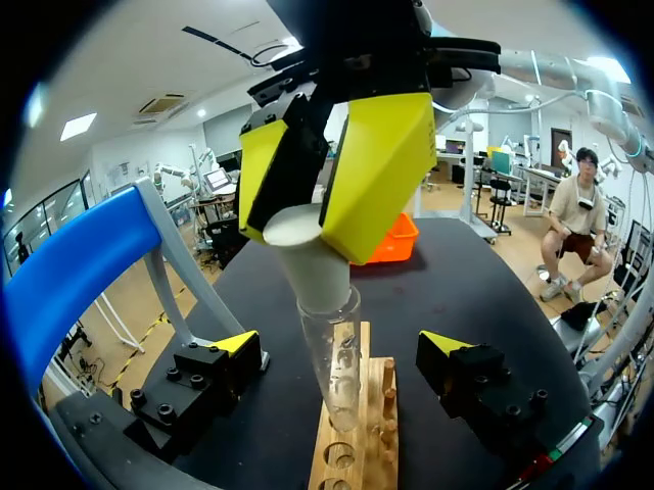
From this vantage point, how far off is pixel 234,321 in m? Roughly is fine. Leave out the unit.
0.23
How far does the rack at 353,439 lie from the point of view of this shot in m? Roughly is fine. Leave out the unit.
0.15
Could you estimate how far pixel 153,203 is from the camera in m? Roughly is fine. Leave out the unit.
0.15
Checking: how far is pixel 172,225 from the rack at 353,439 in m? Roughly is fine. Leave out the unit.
0.28
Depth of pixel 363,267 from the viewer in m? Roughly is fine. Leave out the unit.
0.45
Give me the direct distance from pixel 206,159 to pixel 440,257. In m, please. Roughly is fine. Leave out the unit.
3.71
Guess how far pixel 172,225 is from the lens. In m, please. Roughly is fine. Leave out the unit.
0.17
